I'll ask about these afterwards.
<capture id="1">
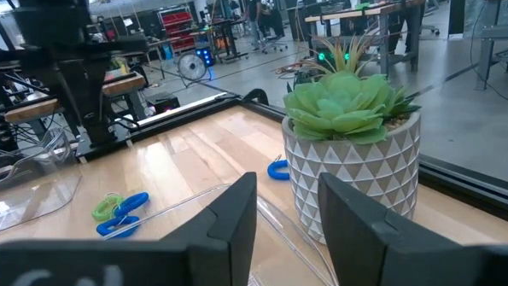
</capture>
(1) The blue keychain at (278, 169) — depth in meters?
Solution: approx. 0.44 meters
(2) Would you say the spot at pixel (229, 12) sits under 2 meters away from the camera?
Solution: no
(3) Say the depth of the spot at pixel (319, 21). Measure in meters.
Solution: approx. 3.16 meters
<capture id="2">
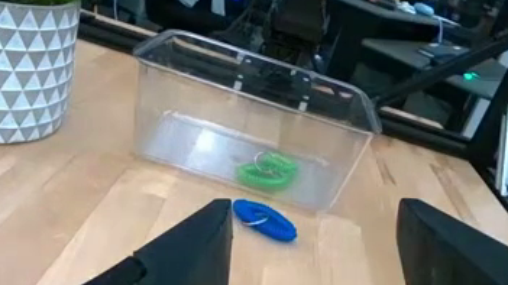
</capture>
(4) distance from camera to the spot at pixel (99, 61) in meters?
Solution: approx. 0.67 meters
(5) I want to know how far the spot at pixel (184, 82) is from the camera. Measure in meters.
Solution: approx. 0.41 meters
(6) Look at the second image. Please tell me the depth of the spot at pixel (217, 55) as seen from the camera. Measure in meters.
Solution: approx. 0.55 meters
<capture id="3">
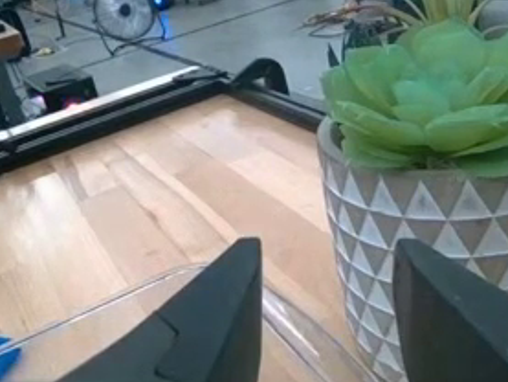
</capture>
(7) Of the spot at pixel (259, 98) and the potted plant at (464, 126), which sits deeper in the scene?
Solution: the spot at pixel (259, 98)
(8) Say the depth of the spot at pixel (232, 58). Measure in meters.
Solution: approx. 3.20 meters
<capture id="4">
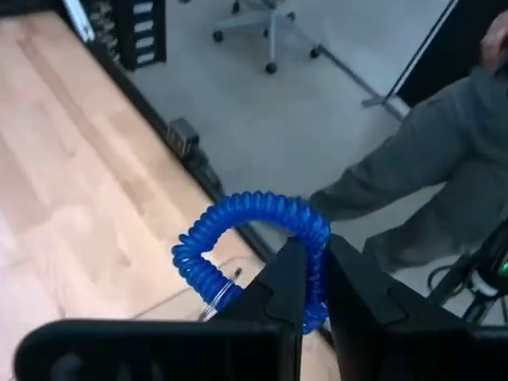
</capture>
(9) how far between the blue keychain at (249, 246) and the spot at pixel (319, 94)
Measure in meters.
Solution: approx. 1.86 meters
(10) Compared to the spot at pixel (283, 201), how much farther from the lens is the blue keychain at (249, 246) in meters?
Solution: approx. 0.40 meters
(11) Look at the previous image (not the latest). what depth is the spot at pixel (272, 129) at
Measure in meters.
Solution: approx. 0.66 meters
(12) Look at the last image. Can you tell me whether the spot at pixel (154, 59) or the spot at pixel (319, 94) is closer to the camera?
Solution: the spot at pixel (154, 59)
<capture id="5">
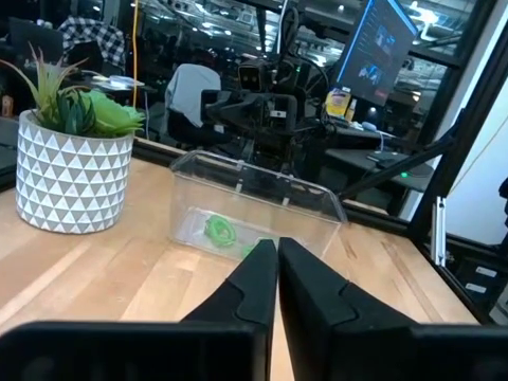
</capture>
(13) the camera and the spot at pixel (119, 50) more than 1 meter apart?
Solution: yes
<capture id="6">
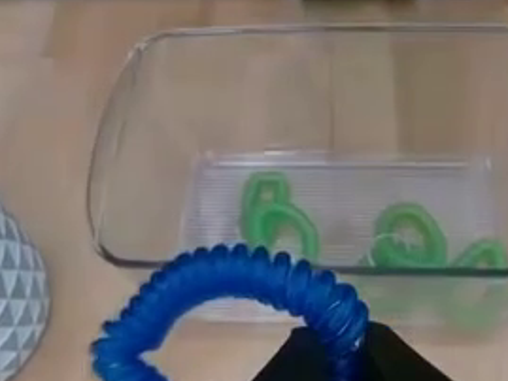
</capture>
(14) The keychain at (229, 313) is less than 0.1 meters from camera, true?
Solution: no
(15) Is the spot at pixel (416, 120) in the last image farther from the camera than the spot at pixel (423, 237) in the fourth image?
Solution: no
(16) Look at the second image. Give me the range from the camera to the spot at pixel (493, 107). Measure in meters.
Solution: approx. 0.73 meters
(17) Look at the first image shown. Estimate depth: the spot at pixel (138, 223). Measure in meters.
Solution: approx. 0.39 meters
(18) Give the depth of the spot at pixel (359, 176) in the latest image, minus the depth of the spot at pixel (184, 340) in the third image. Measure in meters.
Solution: 0.35 meters
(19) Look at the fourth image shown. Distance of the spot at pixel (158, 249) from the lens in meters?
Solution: approx. 0.47 meters
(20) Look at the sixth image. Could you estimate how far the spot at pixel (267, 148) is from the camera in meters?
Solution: approx. 0.44 meters
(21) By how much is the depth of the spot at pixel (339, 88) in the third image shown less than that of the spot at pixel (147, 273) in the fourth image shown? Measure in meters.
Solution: 0.20 meters
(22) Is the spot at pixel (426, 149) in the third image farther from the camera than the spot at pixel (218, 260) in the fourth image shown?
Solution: no
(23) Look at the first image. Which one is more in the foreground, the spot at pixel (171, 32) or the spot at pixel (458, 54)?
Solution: the spot at pixel (458, 54)
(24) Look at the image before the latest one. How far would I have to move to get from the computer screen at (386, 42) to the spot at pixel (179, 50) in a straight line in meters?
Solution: approx. 2.58 meters
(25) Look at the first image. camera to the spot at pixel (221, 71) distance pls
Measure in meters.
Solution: approx. 4.32 meters
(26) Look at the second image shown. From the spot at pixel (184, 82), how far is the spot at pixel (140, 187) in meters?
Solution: approx. 0.10 meters
